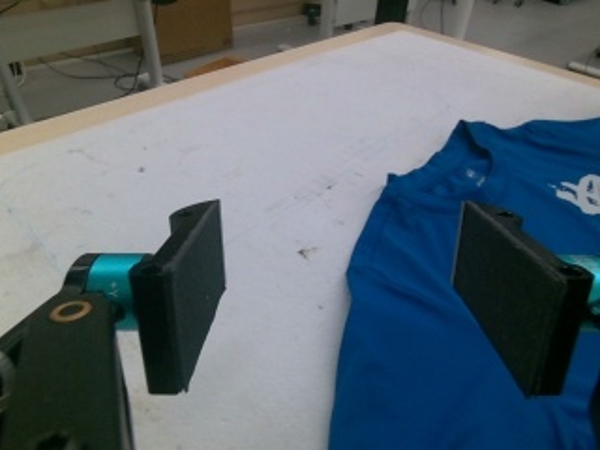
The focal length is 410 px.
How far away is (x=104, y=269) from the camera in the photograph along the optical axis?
8.1 centimetres

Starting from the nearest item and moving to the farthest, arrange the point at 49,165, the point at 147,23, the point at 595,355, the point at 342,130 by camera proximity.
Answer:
the point at 595,355, the point at 49,165, the point at 342,130, the point at 147,23

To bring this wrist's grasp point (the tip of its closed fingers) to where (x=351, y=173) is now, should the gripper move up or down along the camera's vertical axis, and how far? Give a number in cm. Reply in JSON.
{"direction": "up", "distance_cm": 4.5}

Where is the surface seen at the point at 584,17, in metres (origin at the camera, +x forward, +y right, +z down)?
(3.424, 2.427, -1.771)

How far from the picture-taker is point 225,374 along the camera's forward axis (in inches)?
7.87

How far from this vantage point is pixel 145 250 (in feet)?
0.853

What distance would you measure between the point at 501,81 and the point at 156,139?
0.424 metres

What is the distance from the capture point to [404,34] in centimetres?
64.1

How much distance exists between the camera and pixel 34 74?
203.8 centimetres

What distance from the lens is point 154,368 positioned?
79 mm

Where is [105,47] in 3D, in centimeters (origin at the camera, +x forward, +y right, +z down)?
(223.9, -107.0, -97.7)

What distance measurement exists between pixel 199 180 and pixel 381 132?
182mm

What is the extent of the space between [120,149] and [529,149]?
1.206 ft

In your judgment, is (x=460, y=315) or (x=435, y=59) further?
(x=435, y=59)

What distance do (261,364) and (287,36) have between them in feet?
9.154

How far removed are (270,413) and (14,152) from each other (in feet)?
1.011

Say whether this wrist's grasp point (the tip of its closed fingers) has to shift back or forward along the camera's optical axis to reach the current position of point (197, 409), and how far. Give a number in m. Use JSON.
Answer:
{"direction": "forward", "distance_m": 0.074}

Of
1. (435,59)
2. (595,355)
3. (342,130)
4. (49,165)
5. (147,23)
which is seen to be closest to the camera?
(595,355)

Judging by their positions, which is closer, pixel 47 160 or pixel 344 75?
pixel 47 160

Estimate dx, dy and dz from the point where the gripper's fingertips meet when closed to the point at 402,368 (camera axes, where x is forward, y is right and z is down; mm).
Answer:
(91, 40, 70)

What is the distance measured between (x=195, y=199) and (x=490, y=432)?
0.231 metres

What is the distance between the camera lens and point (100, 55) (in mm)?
2256

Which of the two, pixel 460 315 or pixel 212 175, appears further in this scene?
pixel 212 175

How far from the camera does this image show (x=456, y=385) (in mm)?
199

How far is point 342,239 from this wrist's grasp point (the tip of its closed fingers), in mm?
166

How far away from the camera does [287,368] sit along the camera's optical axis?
0.204 meters

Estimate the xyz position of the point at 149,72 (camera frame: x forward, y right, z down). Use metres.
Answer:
(1.852, -0.687, -0.696)
